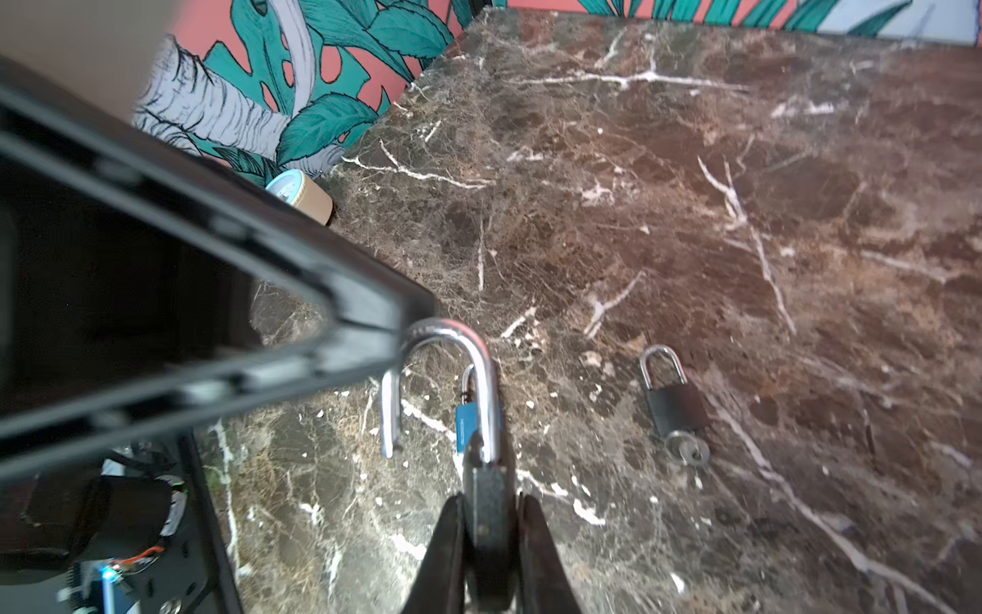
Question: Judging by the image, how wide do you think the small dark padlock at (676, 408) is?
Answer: Approximately 3.4 cm.

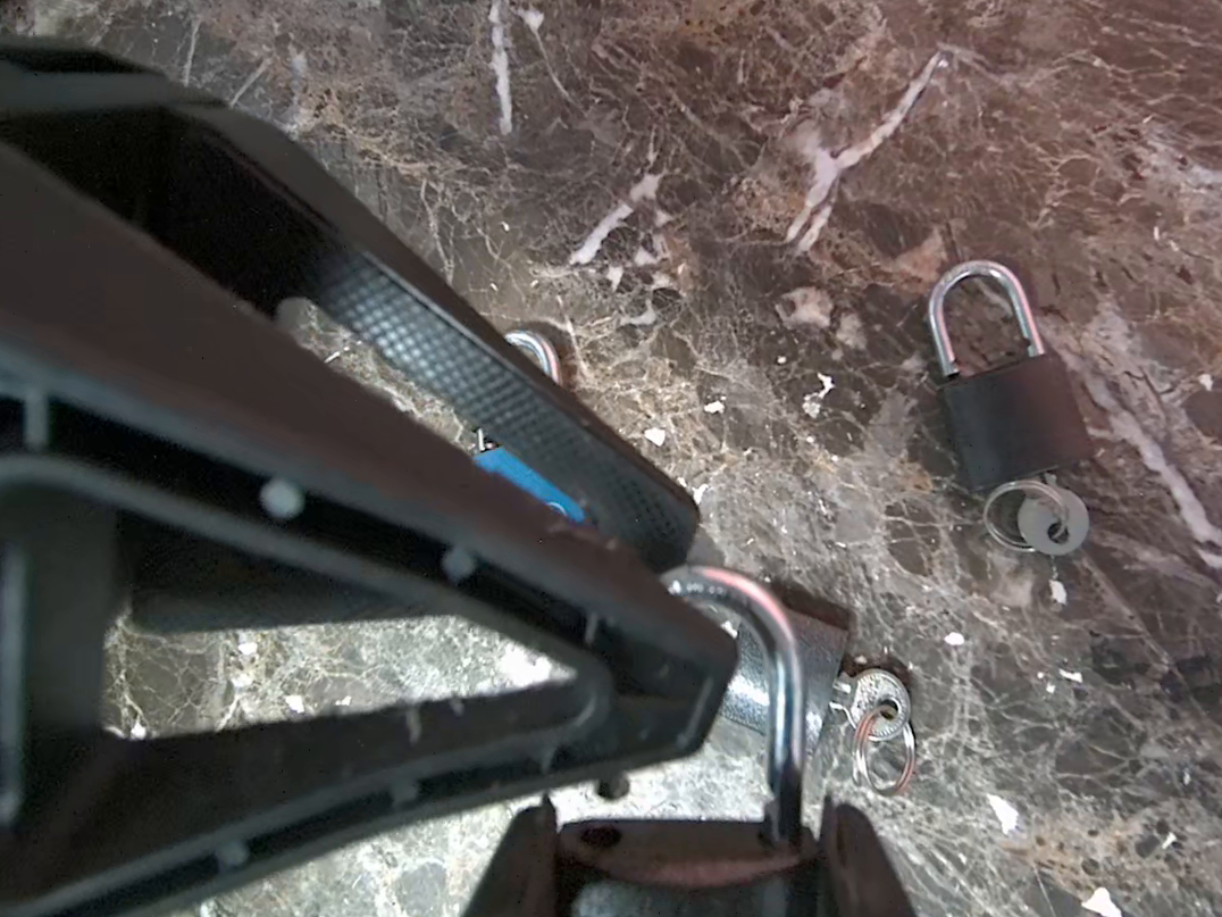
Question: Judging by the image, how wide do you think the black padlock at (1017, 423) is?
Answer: Approximately 3.0 cm.

